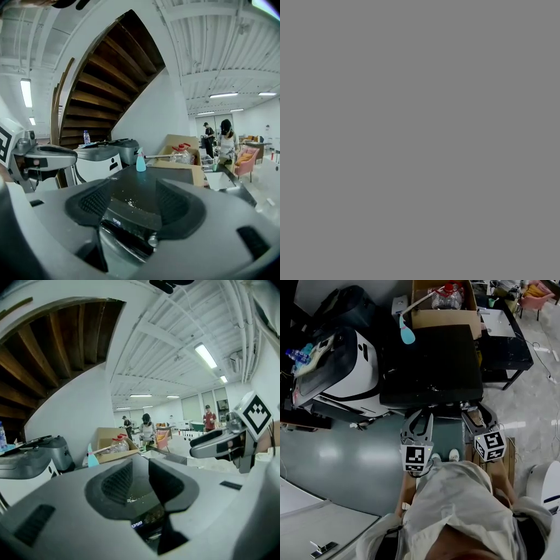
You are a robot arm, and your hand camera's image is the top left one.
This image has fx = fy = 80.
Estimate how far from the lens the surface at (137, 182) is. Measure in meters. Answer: 0.511 m.
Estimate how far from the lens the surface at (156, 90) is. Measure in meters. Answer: 1.525 m.
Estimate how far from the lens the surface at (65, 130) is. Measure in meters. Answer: 1.228 m.
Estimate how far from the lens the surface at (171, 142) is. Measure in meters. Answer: 1.434 m.
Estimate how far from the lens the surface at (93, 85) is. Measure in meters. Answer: 0.896 m.
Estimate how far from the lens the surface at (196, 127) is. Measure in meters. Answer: 5.289 m.
